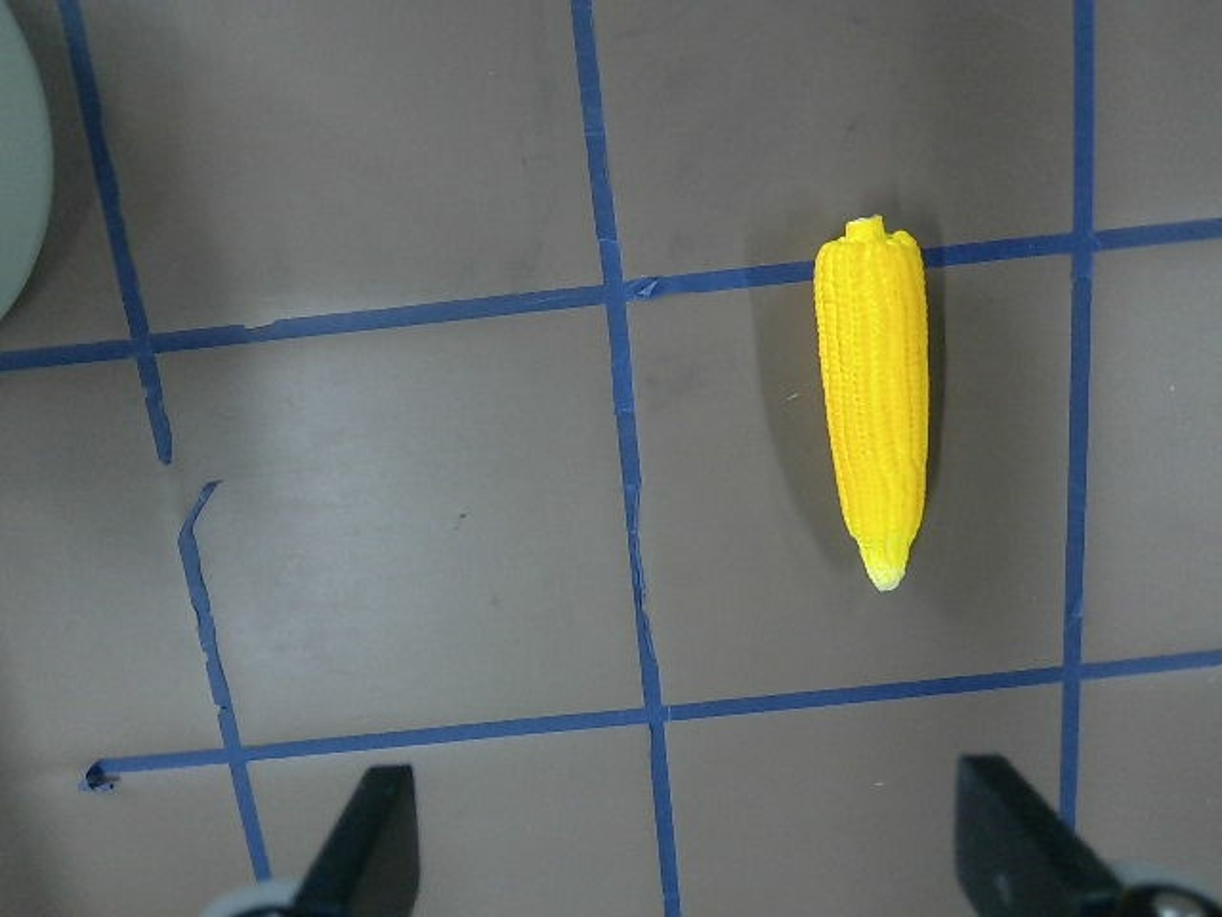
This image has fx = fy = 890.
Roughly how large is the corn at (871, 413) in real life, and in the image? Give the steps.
Physical size ≈ 18.2 cm
Endpoints: (871, 218), (871, 579)
Size in pixels = 579 - 218 = 361 px
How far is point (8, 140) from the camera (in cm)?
40.5
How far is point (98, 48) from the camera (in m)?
0.420
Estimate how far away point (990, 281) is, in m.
0.449
